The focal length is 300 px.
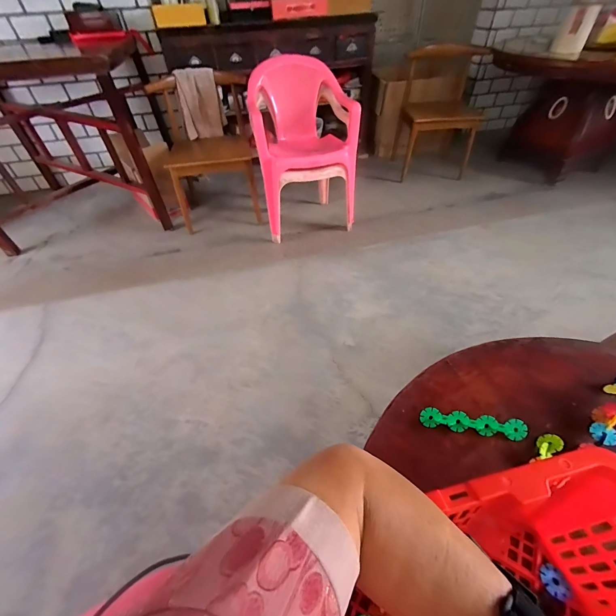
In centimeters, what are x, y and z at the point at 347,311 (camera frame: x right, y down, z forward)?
(17.4, 1.7, 135.1)

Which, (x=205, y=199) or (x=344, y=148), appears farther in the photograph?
(x=205, y=199)

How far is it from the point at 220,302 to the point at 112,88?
106.2 centimetres

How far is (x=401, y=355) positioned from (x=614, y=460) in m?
0.836

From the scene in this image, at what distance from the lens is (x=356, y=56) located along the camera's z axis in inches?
73.64

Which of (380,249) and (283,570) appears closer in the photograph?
(283,570)

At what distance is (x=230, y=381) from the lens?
3.740 ft

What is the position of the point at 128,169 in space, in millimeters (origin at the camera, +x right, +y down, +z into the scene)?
(-982, -760, 1665)

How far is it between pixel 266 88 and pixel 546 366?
1.620 metres

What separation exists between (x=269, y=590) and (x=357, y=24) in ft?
7.931

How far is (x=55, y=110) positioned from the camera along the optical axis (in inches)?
62.51

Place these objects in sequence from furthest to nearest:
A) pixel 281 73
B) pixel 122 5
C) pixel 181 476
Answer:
pixel 122 5 > pixel 281 73 > pixel 181 476

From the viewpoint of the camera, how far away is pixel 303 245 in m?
1.687

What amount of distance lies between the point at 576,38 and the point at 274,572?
2.421 metres

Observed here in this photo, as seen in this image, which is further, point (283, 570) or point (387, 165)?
point (387, 165)

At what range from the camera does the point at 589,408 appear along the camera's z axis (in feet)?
1.576

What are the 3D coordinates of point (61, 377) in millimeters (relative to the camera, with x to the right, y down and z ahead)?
(-910, 257, 1122)

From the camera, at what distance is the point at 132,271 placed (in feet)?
5.506

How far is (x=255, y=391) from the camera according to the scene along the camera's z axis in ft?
3.616

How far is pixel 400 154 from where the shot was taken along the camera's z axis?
2209 mm

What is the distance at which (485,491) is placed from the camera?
0.285 metres

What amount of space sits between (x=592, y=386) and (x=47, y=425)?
4.774 ft

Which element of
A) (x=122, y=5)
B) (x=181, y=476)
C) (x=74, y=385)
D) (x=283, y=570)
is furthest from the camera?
(x=122, y=5)
